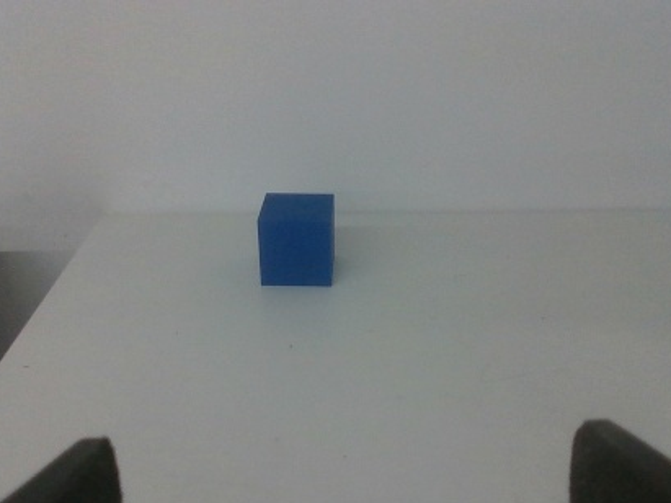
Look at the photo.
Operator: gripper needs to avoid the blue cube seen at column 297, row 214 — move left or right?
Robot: right
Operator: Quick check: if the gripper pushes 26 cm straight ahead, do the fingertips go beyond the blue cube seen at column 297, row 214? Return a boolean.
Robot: False
